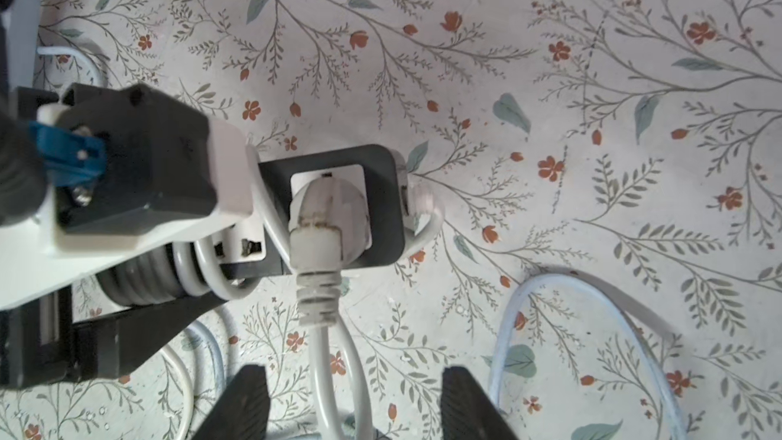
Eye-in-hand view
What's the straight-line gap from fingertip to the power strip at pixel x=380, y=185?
about 8.0 centimeters

